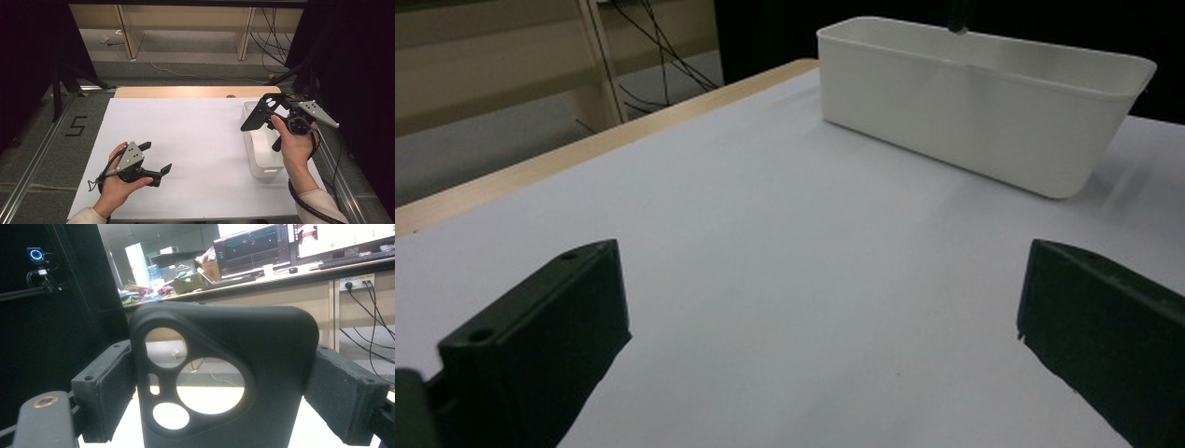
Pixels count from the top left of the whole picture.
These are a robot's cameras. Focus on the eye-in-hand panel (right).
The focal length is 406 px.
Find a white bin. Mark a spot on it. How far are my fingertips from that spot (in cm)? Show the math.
Where the fingertips would meet: at (824, 251), depth ≈ 11.4 cm
White bin: at (991, 112), depth ≈ 32.8 cm
Ahead = object depth - fingertip depth = 32.8 - 11.4 = 21.4 cm
Right of the fingertips ≈ 15.5 cm
Down from the fingertips ≈ -9.8 cm
Straight-line distance = √(ahead² + right² + down²) = √(21.4² + 15.5² + (-9.8)²) = 28.2 cm
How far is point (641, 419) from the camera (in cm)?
20.3
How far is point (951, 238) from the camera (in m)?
0.308
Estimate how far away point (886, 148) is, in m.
0.419
